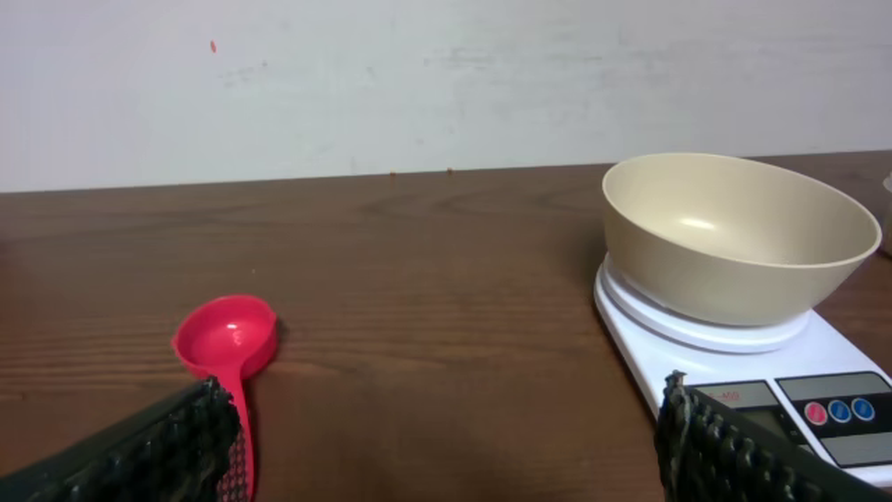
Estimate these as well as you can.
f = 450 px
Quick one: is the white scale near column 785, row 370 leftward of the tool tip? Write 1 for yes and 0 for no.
0
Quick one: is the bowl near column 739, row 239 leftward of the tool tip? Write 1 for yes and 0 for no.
0
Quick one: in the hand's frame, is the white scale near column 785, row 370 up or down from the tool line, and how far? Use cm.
Down 12 centimeters.
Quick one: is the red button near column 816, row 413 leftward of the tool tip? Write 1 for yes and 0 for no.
0
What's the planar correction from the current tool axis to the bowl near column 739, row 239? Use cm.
Right 24 centimeters; down 8 centimeters.
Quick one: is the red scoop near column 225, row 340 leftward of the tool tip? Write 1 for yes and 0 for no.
1
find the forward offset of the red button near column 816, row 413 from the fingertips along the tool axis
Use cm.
12 centimeters.
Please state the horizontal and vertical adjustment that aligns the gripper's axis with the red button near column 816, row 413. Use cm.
Right 21 centimeters; down 13 centimeters.
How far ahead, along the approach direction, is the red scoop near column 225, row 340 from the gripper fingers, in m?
0.20 meters.
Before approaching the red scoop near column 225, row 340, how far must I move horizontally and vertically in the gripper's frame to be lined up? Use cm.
Left 16 centimeters; down 13 centimeters.
